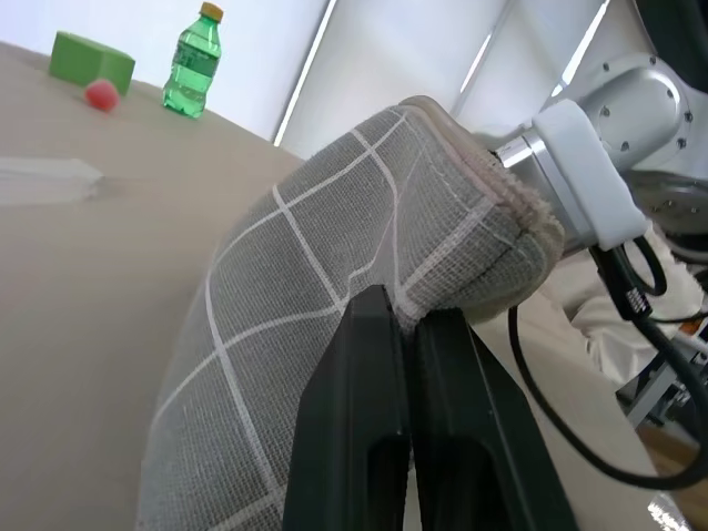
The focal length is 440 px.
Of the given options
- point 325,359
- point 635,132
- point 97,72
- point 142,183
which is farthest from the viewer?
point 97,72

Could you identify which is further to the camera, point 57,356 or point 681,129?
point 681,129

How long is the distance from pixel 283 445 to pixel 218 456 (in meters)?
0.015

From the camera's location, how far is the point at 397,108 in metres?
0.135

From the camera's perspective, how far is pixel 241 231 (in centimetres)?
14.6

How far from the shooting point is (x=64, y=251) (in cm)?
20.3

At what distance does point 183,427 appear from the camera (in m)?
0.102

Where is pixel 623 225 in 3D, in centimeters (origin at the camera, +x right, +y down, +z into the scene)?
(7.6, -1.1, 12.2)

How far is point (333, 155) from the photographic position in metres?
0.144

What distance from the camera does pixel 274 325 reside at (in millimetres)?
111

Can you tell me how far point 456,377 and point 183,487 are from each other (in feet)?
0.209

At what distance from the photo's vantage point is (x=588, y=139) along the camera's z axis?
122 mm

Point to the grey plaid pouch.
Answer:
[333, 310]

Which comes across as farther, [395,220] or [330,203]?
[330,203]

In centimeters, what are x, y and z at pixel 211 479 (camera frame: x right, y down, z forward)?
(-2.9, 4.3, 8.7)

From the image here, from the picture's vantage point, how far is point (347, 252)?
0.120 m

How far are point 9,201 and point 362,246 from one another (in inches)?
8.24
